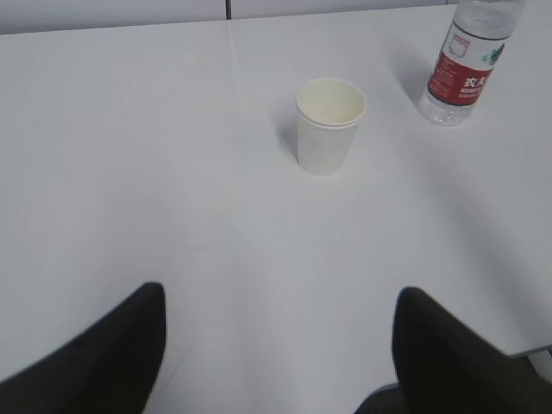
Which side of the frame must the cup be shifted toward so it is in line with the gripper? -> left
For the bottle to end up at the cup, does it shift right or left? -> left
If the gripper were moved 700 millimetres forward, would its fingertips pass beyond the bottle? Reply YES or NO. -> YES
